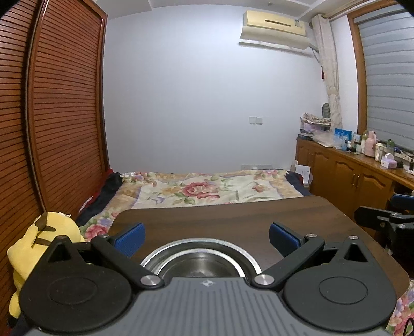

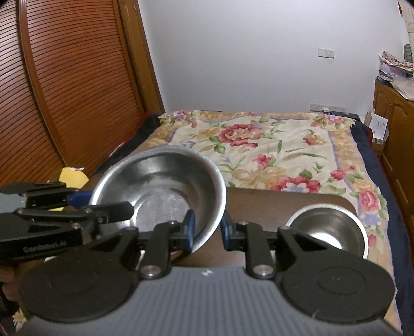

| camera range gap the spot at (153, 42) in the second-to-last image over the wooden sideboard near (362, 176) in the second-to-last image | 57 centimetres. |
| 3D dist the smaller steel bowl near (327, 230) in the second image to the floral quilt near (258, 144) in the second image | 77 centimetres. |
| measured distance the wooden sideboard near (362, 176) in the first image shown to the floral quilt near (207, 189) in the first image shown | 124 centimetres. |
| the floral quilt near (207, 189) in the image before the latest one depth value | 133 centimetres. |
